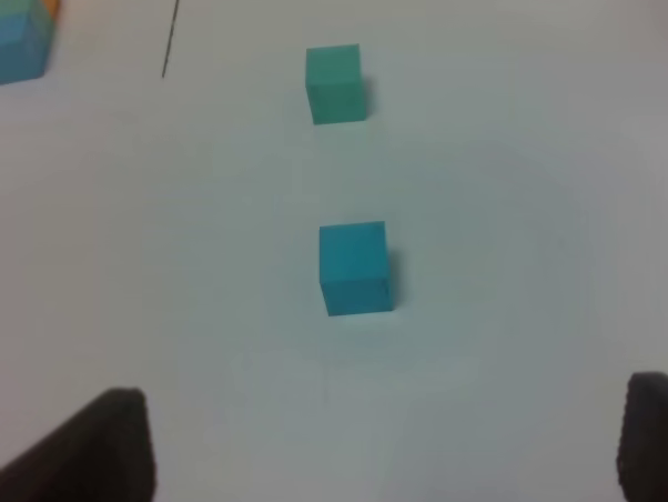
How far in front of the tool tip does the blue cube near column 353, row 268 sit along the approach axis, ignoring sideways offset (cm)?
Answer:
25.0 cm more.
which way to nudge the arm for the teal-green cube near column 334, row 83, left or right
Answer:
From what I can see, left.
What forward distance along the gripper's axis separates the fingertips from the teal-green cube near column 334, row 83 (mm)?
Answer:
393 mm.
